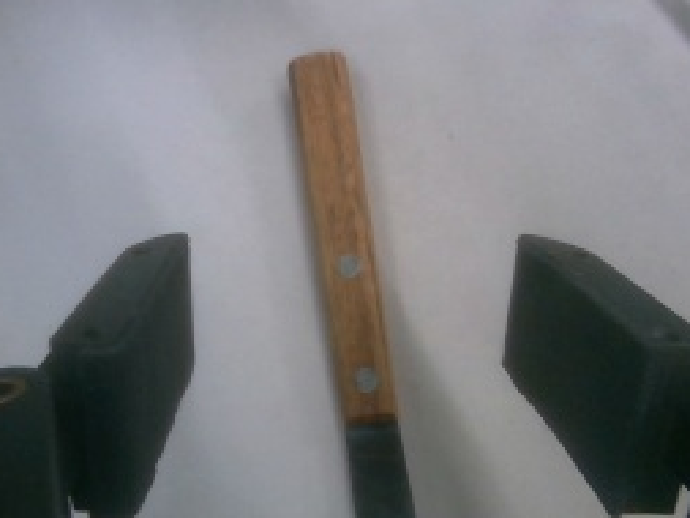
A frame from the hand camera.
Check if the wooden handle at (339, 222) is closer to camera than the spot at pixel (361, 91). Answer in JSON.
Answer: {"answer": true}
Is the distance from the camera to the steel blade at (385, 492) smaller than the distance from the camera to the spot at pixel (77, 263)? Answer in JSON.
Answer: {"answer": true}
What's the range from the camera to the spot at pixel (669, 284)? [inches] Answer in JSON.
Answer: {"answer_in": 6.1}
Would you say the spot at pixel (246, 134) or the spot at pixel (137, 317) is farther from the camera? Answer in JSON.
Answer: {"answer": "spot at pixel (246, 134)"}
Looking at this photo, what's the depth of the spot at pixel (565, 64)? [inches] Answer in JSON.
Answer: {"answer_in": 6.8}
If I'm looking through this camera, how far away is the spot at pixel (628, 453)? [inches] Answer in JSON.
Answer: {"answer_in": 3.0}
